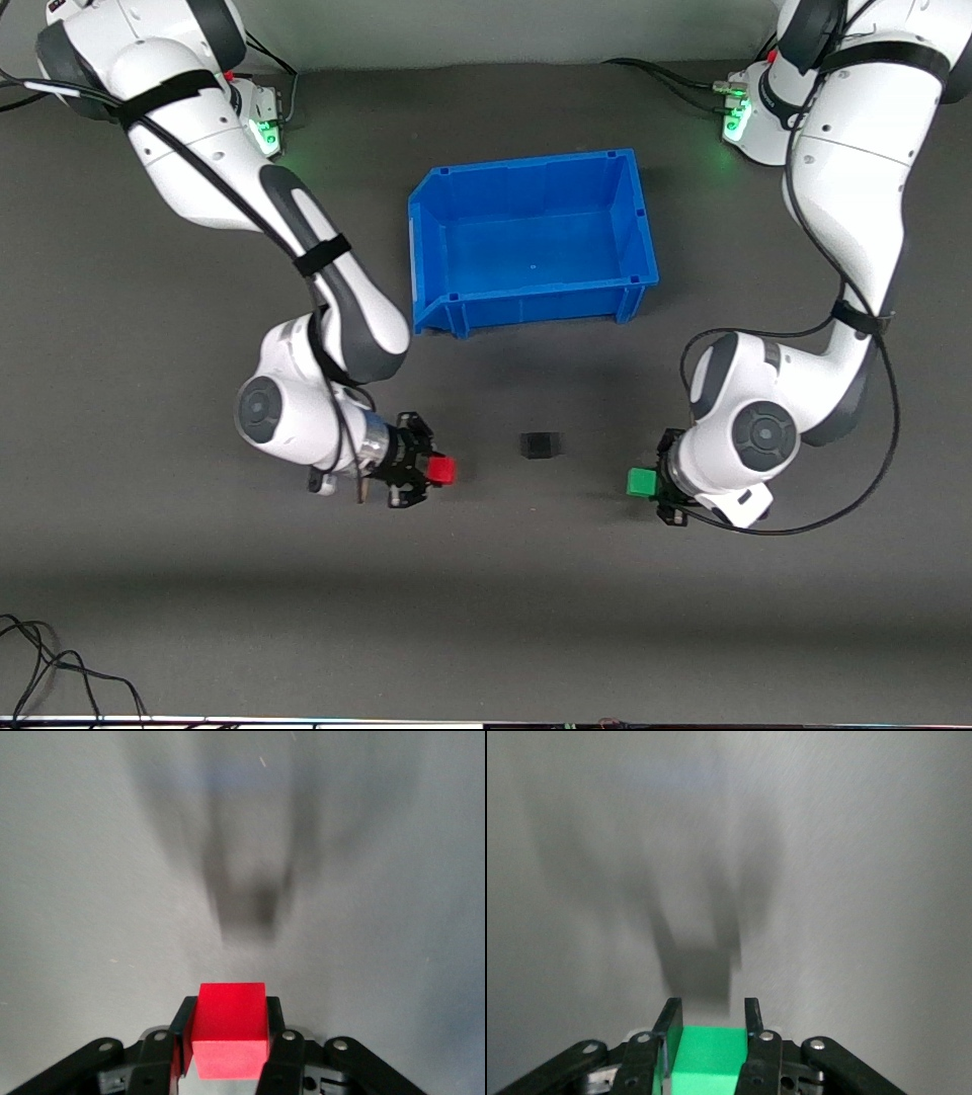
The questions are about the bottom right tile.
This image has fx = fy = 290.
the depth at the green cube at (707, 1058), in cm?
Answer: 13.0 cm
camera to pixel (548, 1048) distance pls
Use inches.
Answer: 8.4 in
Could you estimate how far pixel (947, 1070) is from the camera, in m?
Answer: 0.208 m
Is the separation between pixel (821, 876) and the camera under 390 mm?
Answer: Yes
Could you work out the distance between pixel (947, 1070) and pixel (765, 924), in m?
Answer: 0.171 m
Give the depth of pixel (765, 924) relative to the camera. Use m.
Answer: 0.182 m
